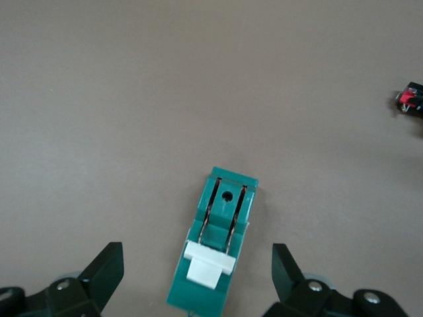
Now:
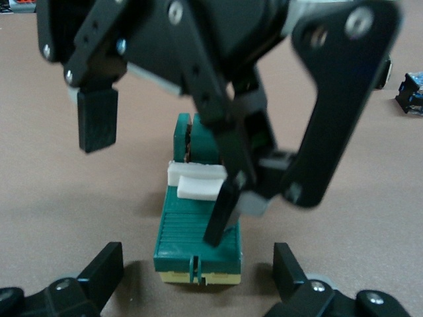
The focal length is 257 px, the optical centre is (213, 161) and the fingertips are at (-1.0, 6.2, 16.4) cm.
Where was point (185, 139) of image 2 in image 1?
[205, 214]
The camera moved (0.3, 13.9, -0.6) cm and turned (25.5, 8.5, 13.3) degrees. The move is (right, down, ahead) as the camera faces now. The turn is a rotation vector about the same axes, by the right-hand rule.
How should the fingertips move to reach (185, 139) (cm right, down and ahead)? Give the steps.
Match in image 1: (205, 214)
Lens distortion: small
Corrected for the turn = (205, 214) rotated by (-25.5, -8.5, -13.3) degrees = (191, 362)
Shift in y = 362 - 139 = 223 px
Pixels from centre = 362 - 161 = 201 px
Depth = (focal length * move down - pixels from centre * move ahead) / shift = (257 * 13.9 - 201 * (-0.6)) / 223 = (3572.3 - (-120.6)) / 223 = 3692.9 / 223 = 16.6 cm
Right of the camera = (x - centre x) * depth / focal length = (185 - 213) * 16.6 / 257 = -1.8 cm
Down from the camera = (y - centre y) * depth / focal length = (139 - 161) * 16.6 / 257 = -1.4 cm
Offset = (right, down, depth) - fingertips = (-1.8, -1.4, 16.6) - (-1.0, 6.2, 16.4) = (-0.8, -7.6, 0.2) cm
Between the fingers? no
